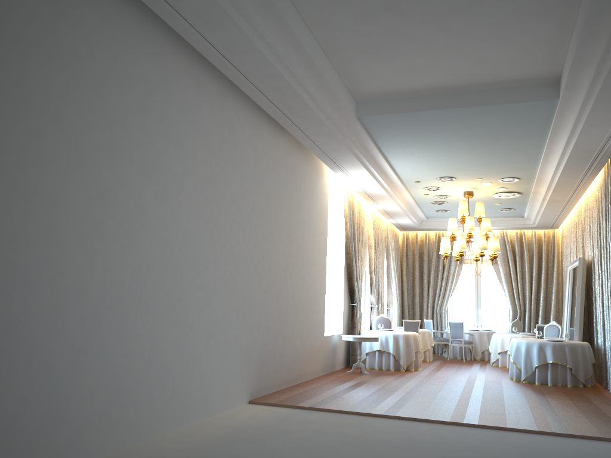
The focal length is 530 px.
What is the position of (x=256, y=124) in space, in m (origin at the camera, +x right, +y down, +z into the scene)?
(-0.72, -1.52, 7.74)

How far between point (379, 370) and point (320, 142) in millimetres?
5689

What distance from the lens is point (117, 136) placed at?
16.0 ft

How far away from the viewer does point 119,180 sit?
4878 mm

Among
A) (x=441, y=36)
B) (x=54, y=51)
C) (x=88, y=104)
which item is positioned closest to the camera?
(x=54, y=51)

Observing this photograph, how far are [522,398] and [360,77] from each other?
5701 mm

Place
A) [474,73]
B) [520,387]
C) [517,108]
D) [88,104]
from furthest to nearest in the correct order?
1. [520,387]
2. [517,108]
3. [474,73]
4. [88,104]

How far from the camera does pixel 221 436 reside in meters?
5.46

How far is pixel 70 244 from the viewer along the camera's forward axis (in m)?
4.30

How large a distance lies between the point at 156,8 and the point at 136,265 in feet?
8.04

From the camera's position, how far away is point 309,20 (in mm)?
6047

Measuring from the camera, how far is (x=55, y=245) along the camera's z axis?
416 cm

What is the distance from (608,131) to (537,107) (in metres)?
1.16

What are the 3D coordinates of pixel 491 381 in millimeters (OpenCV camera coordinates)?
(3728, 3048, 10580)

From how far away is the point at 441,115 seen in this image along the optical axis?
817 centimetres

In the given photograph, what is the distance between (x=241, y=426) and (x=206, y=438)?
0.69 meters

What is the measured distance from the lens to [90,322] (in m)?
4.51

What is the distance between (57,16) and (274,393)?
588cm

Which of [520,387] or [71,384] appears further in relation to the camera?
[520,387]

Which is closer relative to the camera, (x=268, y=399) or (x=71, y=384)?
(x=71, y=384)

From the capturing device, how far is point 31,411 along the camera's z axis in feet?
12.9

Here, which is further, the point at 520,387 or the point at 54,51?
the point at 520,387

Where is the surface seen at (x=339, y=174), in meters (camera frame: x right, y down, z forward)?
(0.69, -1.12, 10.90)
